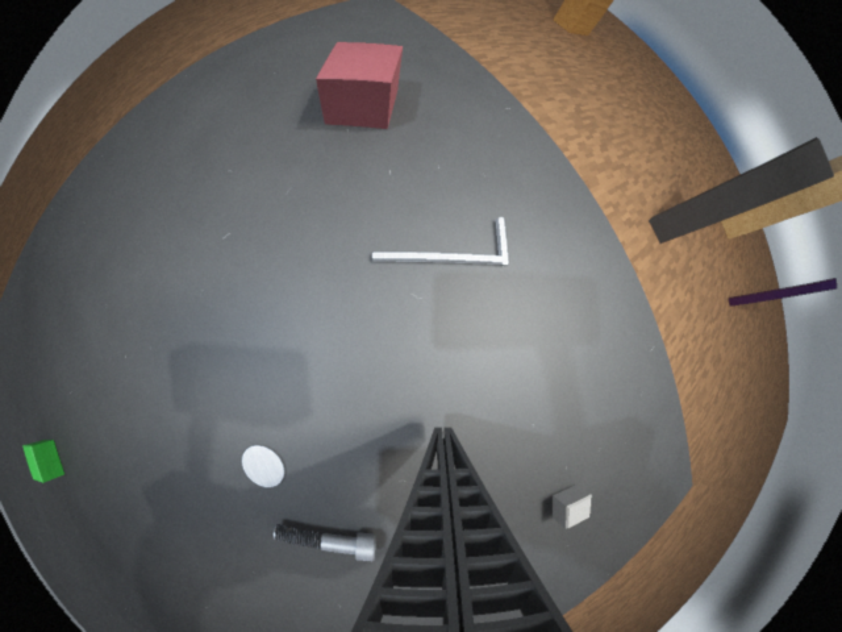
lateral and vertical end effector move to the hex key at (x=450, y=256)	right: 0.004 metres / up: 0.074 metres
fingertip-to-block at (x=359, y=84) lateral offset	left: 0.039 metres
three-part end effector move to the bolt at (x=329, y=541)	left: 0.053 metres / down: 0.058 metres / back: 0.017 metres
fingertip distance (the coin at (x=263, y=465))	0.089 metres
